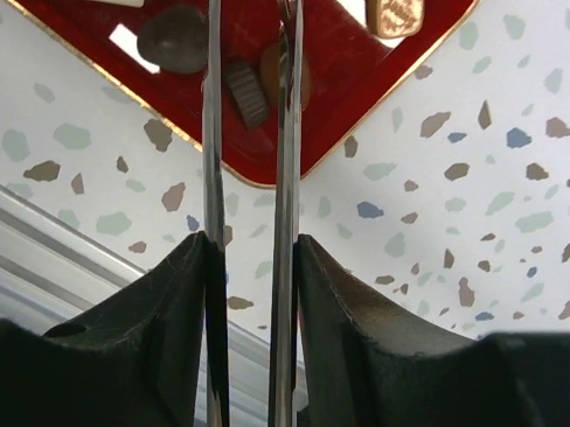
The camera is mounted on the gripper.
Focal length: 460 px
If you push the light brown cube at (395, 5) sideways from its left side, as seen from the camera, does it move toward the gripper or away from the gripper?
Away from the gripper
Were the light brown cube at (395, 5) dragged directly away from the gripper, would it drift left or right in this view?
Right
